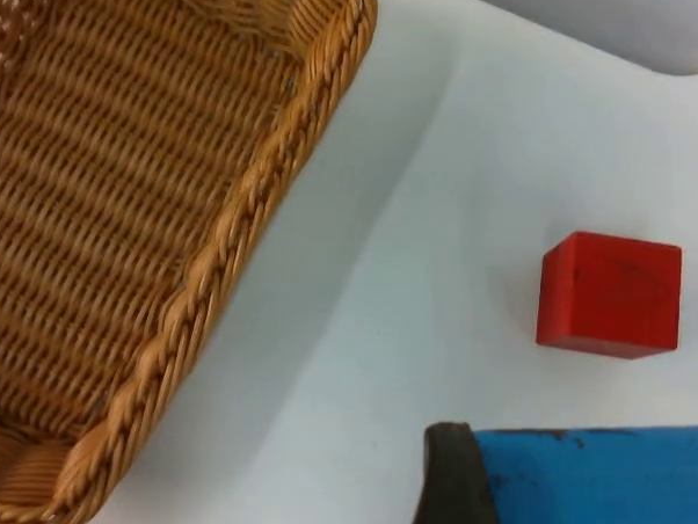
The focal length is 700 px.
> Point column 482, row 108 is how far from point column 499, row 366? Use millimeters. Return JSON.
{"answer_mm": 141}
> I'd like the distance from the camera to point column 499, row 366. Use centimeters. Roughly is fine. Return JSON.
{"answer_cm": 36}
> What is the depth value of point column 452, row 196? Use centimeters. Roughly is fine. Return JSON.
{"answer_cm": 38}
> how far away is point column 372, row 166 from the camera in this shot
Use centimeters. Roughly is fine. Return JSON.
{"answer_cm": 38}
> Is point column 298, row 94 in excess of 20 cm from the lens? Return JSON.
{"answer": true}
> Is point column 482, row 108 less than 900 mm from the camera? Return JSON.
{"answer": true}
